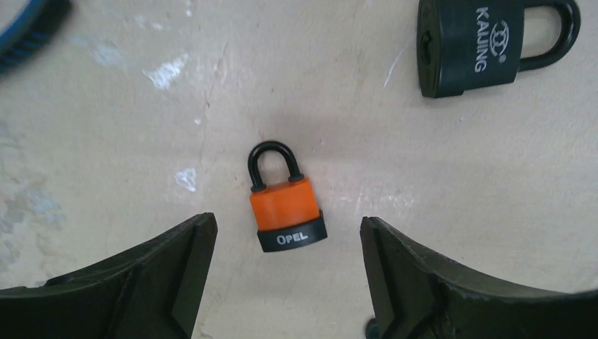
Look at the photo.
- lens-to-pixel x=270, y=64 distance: 19 cm
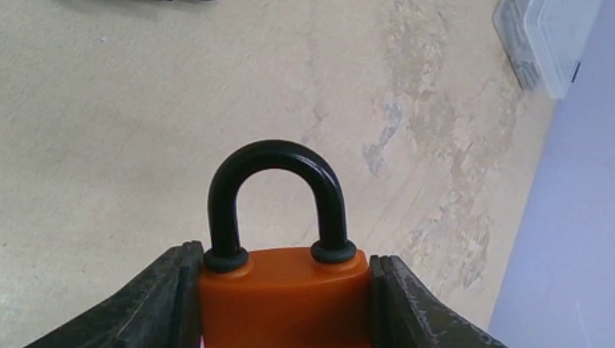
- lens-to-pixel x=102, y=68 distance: 26 cm
